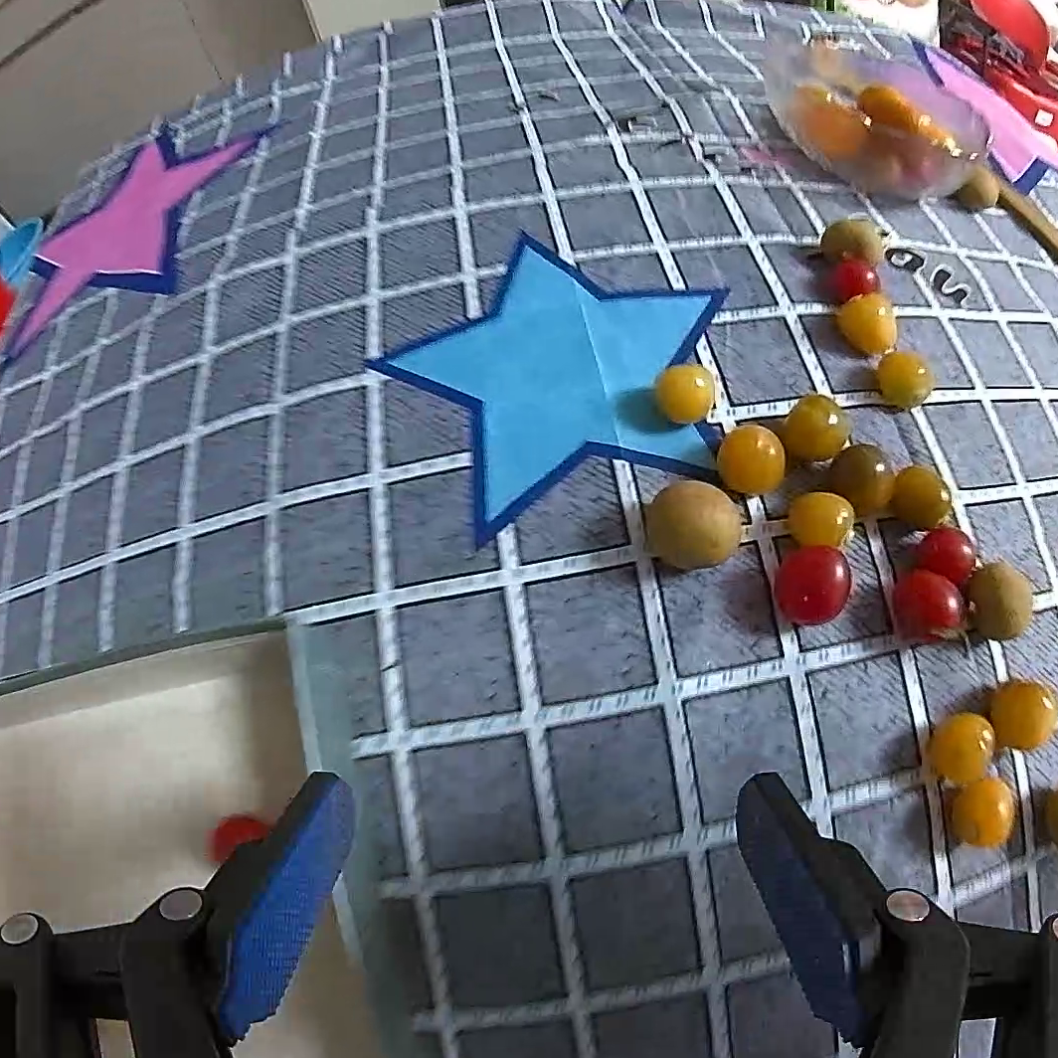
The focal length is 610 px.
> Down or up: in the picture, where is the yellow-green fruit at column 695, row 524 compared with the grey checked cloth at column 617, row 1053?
up
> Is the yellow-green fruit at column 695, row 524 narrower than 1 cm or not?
no
